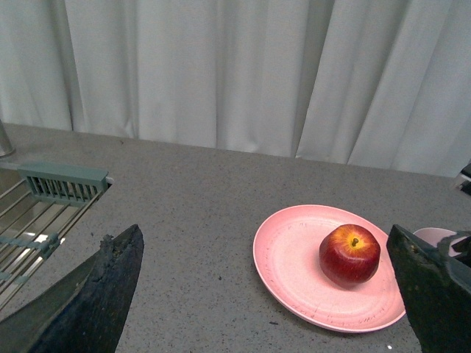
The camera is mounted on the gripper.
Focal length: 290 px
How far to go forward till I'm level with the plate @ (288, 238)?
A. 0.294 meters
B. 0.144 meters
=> A.
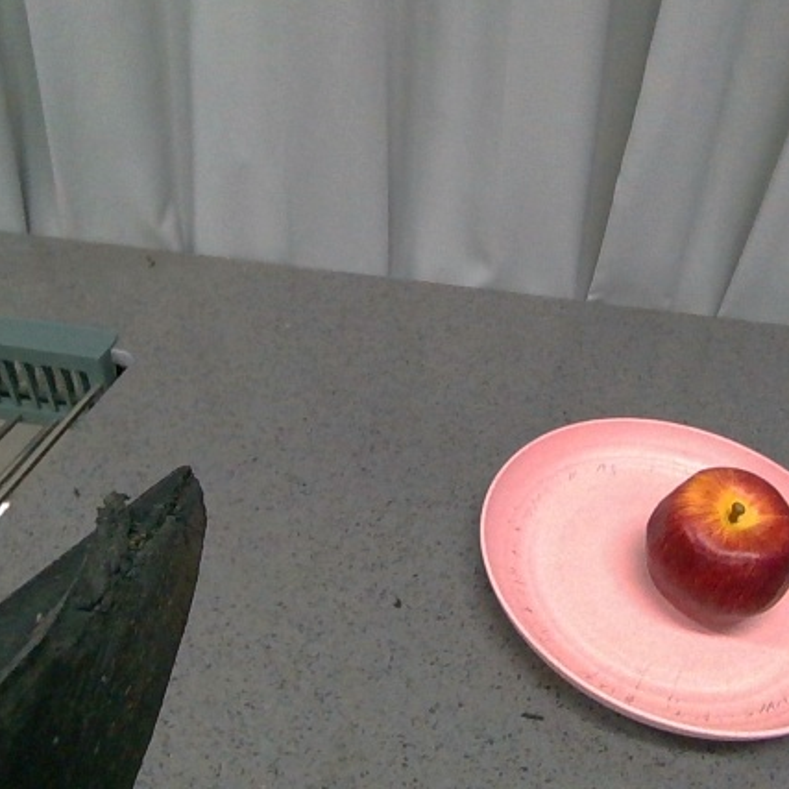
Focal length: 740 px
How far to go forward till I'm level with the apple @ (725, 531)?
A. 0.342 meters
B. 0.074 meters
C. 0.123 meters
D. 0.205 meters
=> D.
